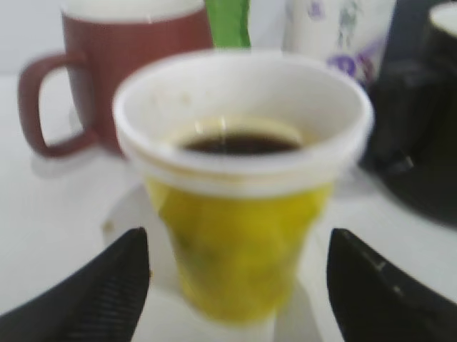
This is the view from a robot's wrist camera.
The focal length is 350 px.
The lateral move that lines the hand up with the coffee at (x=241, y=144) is 0.2 cm to the right.
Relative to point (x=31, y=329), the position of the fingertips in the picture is higher.
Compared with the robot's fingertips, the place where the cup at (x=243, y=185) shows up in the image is higher.
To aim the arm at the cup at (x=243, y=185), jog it 0.1 cm to the right and 4.4 cm up.
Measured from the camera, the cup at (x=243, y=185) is 7.4 cm away.
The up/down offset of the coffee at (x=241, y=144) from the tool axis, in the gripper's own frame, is 3.5 cm up.
